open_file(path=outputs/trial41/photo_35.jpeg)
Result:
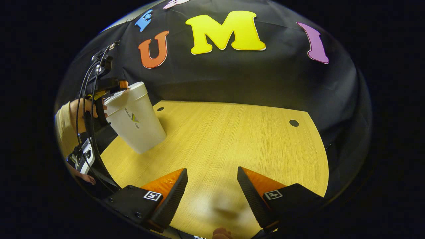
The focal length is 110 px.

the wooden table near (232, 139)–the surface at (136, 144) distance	39 cm
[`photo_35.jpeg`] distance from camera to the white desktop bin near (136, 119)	31 cm
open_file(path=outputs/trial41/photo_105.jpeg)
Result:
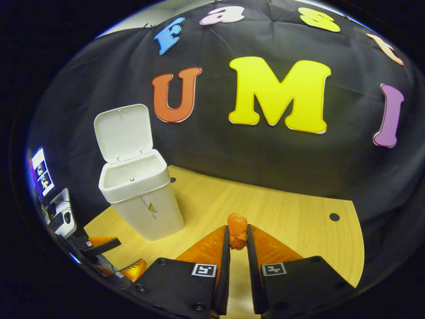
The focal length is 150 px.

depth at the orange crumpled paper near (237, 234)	12 cm
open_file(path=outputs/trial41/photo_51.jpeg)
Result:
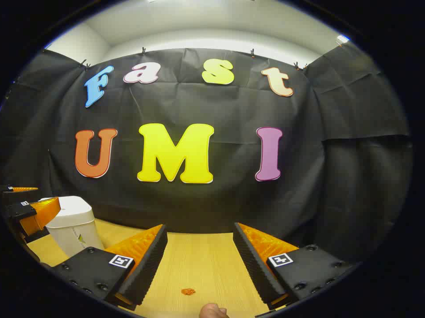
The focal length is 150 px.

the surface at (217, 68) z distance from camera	78 cm
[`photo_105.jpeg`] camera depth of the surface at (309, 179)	48 cm
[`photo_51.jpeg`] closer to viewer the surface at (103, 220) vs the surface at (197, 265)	The surface at (197, 265)
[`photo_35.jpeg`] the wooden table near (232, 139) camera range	38 cm
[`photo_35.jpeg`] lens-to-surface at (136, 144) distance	35 cm
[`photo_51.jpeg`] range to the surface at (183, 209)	62 cm
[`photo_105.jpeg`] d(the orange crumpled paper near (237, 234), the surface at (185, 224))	42 cm
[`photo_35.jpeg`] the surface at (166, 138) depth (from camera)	44 cm
